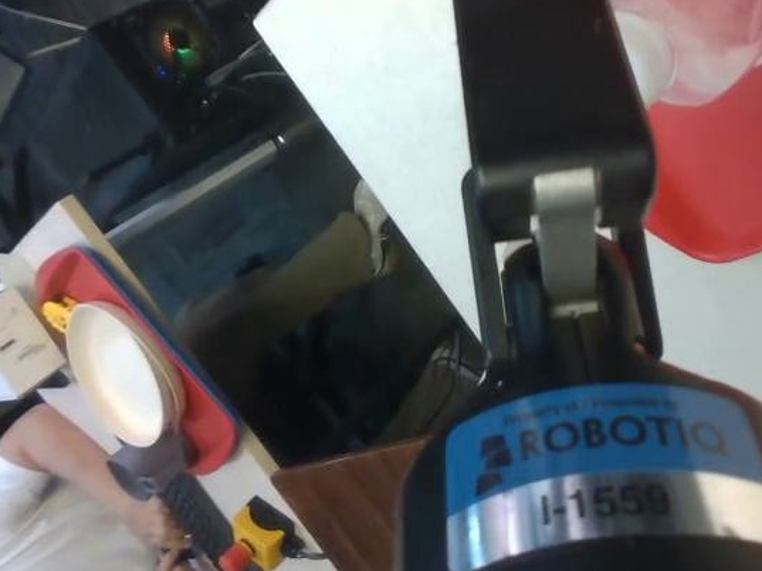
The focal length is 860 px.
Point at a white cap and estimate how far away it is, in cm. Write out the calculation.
Position in the image: (652, 53)
Edge pixels: (637, 14), (663, 92)
Apparent size = √((663 − 637)² + (92 − 14)²) = 82 px
Actual size ≈ 2.6 cm
Distance from the camera = focal length × actual size ÷ apparent size = 860 × 2.6 ÷ 82 = 27.3 cm
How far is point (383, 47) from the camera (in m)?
0.630
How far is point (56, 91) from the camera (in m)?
1.526
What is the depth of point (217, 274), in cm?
243.4
